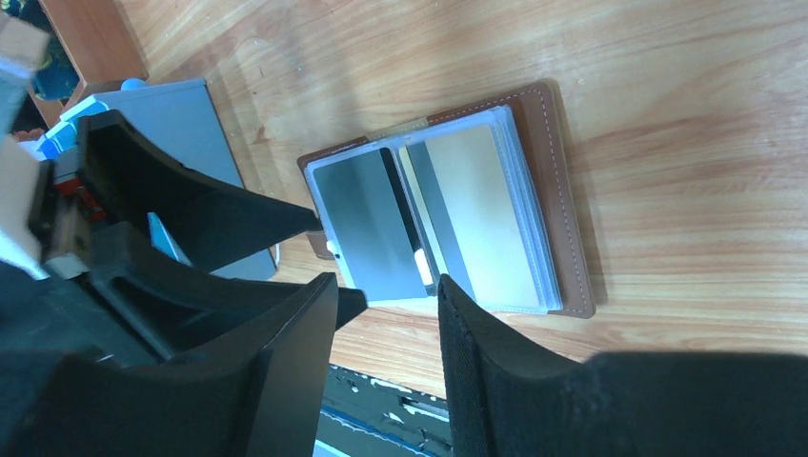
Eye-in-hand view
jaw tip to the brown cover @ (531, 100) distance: 9.2 cm
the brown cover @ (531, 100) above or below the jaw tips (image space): above
